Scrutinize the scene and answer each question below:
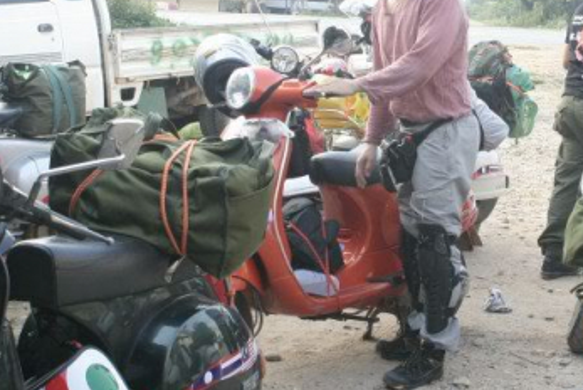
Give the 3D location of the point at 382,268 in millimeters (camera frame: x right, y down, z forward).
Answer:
(379, 304, 4418)

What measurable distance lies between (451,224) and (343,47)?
154 cm

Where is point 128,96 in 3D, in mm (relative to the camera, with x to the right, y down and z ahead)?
(-1243, -758, 8222)

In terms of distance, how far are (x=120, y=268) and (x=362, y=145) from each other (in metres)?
1.87

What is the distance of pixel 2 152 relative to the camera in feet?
15.5

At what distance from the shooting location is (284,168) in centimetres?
409

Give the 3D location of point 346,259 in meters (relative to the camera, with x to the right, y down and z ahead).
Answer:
(0.23, 0.27, 4.41)

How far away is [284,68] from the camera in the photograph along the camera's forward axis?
17.5 ft

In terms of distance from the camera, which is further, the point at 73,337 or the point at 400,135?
the point at 400,135

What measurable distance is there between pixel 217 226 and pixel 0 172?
0.60m

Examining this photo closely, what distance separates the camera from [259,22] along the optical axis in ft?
30.3

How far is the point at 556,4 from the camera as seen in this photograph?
4642cm

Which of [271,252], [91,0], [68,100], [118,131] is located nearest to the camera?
[118,131]

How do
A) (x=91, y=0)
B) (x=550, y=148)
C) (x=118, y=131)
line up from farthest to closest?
1. (x=550, y=148)
2. (x=91, y=0)
3. (x=118, y=131)

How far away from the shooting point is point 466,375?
172 inches

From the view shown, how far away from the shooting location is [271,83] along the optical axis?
4.09 metres

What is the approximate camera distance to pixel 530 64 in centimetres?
1976

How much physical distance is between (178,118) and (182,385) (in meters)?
6.28

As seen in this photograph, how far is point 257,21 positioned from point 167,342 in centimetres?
694

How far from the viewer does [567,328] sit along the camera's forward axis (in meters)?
4.95

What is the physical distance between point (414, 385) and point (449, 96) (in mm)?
1157

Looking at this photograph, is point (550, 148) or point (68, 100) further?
point (550, 148)

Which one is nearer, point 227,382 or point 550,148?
point 227,382
